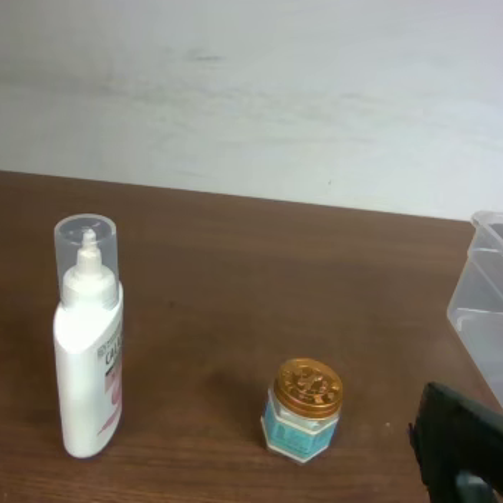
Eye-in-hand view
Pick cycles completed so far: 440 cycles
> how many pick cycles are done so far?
440 cycles have been completed so far.
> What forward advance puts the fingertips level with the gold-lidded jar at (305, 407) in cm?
approximately 12.3 centimeters
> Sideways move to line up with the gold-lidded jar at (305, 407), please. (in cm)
right: 6.2 centimeters
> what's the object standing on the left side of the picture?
It's a white pump or spray bottle with a clear cap.
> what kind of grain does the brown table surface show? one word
Wood
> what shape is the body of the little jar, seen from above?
Roughly hexagonal, with flat sides
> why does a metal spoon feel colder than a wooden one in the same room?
Metal conducts heat away from your hand faster than wood does.
